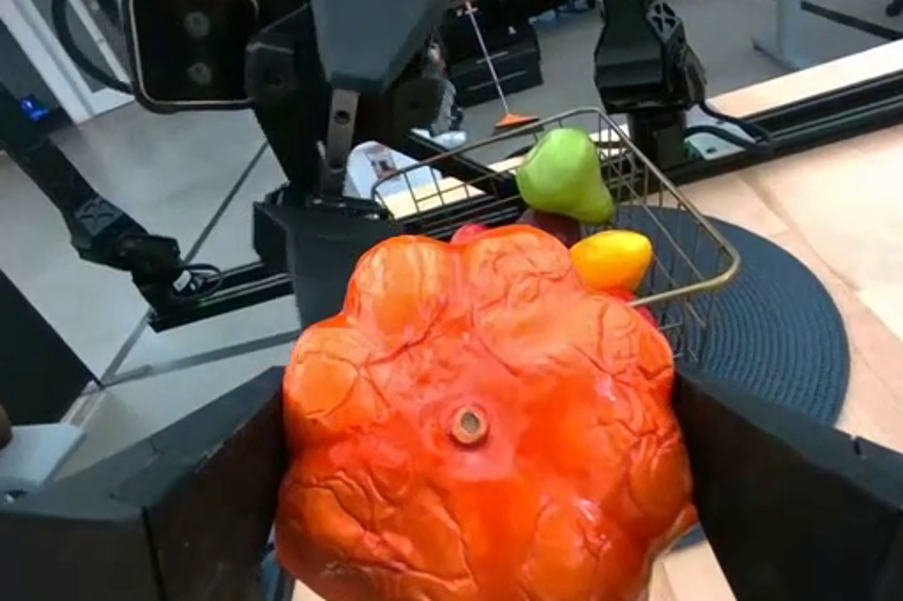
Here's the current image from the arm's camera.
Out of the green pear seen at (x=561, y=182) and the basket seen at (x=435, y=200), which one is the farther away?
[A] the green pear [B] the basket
B

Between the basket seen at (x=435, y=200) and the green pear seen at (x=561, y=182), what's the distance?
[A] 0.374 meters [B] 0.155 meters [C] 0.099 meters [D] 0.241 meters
D

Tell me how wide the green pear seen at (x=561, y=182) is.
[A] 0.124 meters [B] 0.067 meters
B

